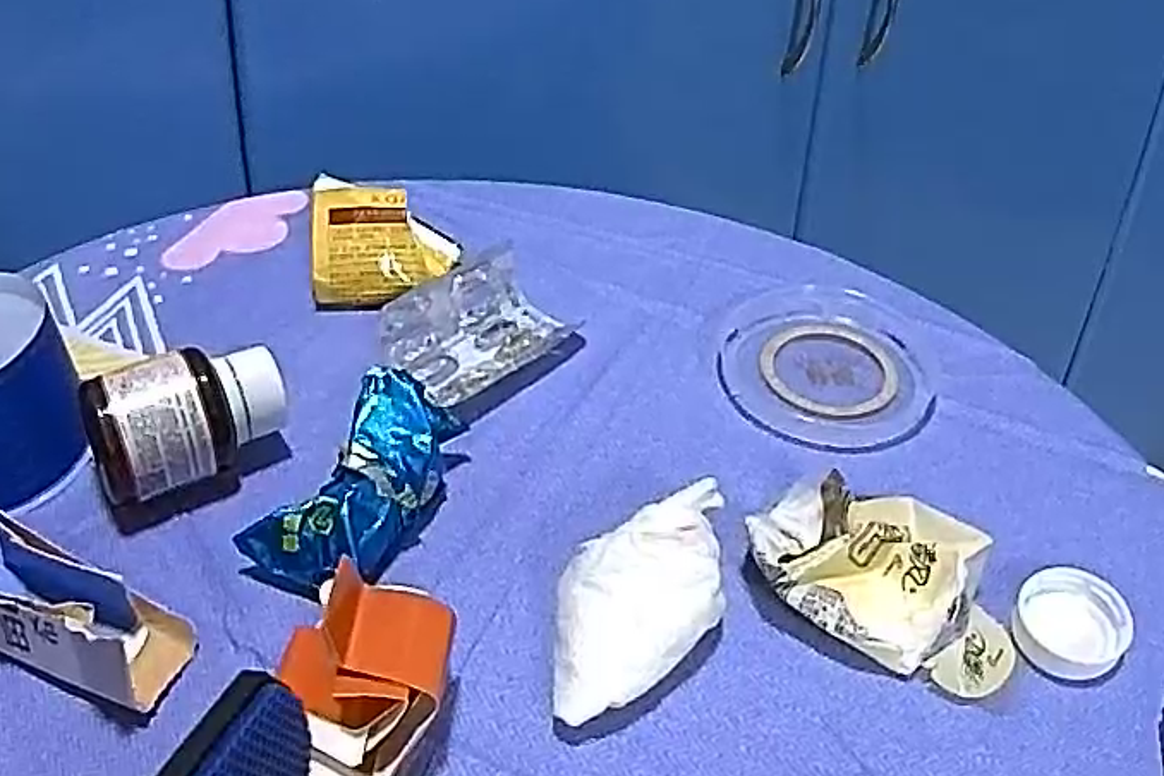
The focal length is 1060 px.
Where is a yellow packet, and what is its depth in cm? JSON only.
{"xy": [368, 244], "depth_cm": 40.8}
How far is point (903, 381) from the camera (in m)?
0.429
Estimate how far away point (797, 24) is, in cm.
65.3
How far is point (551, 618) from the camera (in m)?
0.311
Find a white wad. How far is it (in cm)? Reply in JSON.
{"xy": [642, 622], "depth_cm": 28.8}
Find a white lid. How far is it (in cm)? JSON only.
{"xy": [1075, 625], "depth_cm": 32.2}
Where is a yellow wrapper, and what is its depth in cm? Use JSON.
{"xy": [874, 570], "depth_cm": 32.3}
